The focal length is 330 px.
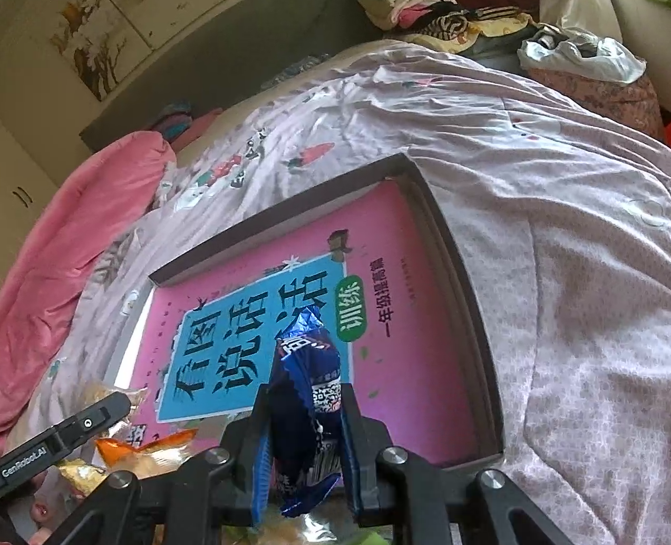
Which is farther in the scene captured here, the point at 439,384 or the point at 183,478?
the point at 439,384

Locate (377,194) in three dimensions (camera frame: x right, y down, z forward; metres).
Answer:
(0.035, -0.063, 0.257)

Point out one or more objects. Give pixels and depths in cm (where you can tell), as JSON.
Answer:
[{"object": "wrinkled lilac floral quilt", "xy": [575, 258], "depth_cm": 14.4}, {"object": "pink blanket", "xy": [64, 258], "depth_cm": 57.0}, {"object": "dark blue snack packet", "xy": [306, 379], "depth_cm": 8.9}, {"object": "shallow dark-rimmed box", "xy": [464, 279], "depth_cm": 14.7}, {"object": "orange-wrapped snack", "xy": [137, 448]}]

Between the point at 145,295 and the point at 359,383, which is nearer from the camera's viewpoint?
the point at 359,383

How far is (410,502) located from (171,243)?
43.7 centimetres

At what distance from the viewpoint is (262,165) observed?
45.2 cm

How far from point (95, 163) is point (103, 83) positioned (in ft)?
5.457

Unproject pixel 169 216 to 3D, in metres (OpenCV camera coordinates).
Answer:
(-0.284, -0.105, 0.507)

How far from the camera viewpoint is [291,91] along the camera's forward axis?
80.8 cm

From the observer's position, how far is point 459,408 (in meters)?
0.129

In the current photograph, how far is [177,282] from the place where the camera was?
0.329 meters

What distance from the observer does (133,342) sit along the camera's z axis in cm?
28.0

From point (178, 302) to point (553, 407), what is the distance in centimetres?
32.7

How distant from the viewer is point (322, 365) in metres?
0.090

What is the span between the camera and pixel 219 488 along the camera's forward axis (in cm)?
6.0

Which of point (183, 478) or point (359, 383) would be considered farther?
point (359, 383)

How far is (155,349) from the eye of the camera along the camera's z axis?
0.272 m

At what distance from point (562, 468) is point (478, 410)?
49 mm
